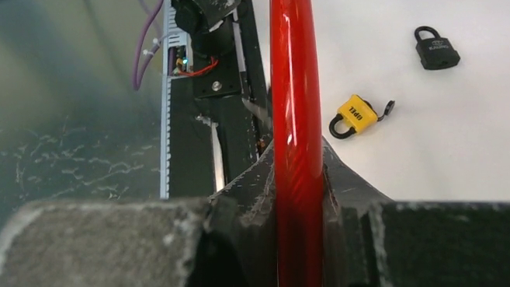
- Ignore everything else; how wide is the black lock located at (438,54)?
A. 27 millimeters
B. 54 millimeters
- B
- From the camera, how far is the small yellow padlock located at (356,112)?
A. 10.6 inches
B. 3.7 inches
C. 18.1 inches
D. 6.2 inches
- C
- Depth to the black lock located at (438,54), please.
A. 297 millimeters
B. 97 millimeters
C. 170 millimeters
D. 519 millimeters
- D
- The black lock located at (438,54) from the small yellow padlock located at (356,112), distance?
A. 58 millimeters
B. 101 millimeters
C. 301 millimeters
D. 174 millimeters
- D
